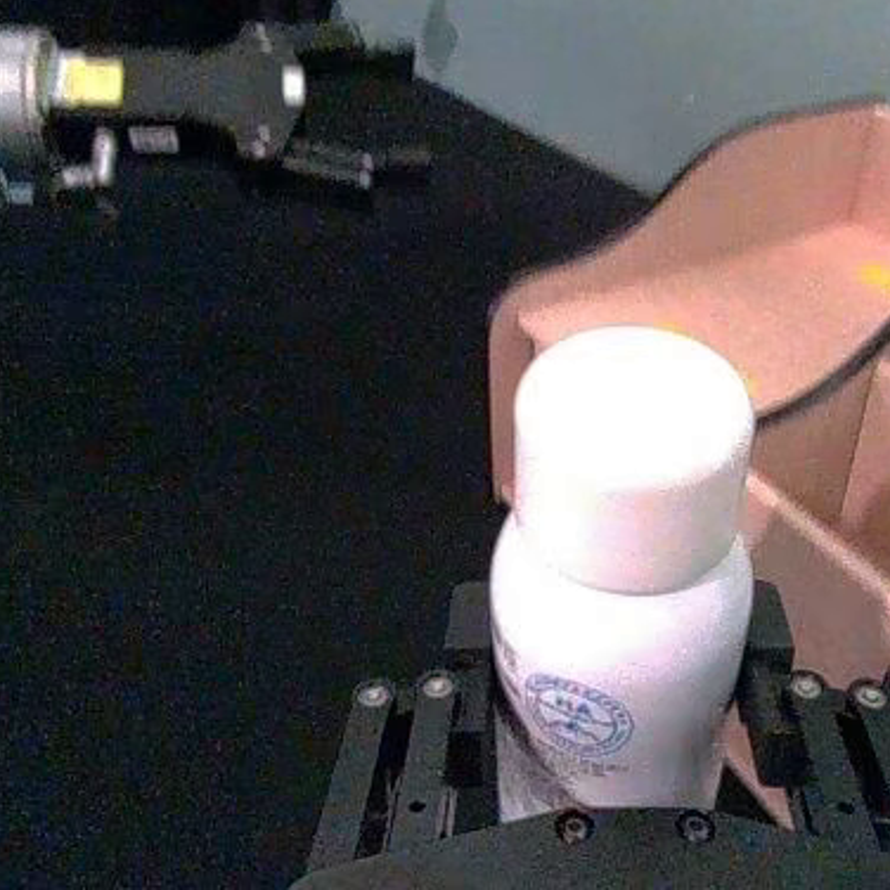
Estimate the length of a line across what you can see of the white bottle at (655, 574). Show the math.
True span ≈ 3.9 cm
Endpoints: (491, 572), (751, 576)
Span in pixels = √((751 − 491)² + (576 − 572)²) = 260 px
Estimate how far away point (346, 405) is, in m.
0.43
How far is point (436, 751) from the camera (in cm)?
12.4
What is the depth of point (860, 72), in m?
0.49
